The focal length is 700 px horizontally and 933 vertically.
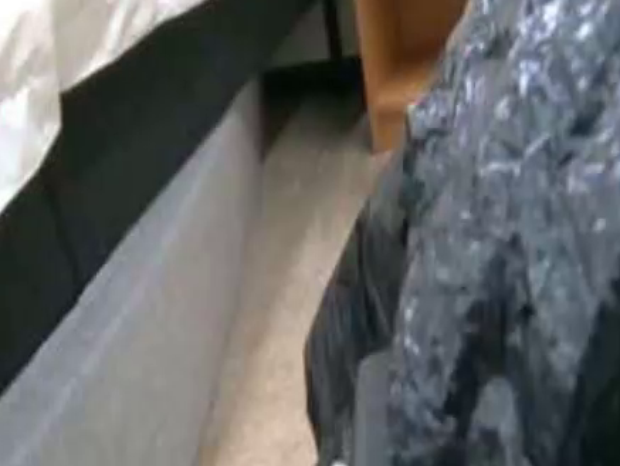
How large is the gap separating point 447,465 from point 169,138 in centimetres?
68.6

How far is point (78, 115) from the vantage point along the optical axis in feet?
1.93

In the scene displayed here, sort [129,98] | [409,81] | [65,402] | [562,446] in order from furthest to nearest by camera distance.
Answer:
1. [409,81]
2. [129,98]
3. [65,402]
4. [562,446]

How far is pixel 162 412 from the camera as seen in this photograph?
627 millimetres

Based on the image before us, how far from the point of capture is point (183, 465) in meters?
0.66

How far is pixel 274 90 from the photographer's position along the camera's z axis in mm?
1527

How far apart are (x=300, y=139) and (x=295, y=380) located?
58.5 cm

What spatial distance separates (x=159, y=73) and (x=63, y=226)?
19.1 centimetres

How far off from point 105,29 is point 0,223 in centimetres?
13.7

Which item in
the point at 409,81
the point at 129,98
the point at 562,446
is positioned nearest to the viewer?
the point at 562,446

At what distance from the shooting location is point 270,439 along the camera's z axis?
0.70 m

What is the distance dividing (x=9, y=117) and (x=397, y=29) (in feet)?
3.38

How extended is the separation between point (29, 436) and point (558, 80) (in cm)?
46.6

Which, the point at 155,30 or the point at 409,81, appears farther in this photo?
the point at 409,81

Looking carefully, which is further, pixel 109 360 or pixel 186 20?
pixel 186 20

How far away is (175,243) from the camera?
0.68 m

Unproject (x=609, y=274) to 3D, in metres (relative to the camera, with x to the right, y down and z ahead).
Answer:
(0.026, 0.003, 0.058)

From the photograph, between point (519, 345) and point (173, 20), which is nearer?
point (519, 345)

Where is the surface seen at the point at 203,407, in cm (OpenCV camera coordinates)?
(-10.6, 13.3, 71.3)

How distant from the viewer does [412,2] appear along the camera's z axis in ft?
4.65

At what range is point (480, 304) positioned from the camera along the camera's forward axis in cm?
6.8

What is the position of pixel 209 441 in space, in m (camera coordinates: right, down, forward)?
(-0.101, 0.160, 0.712)

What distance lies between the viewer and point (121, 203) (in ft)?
2.11
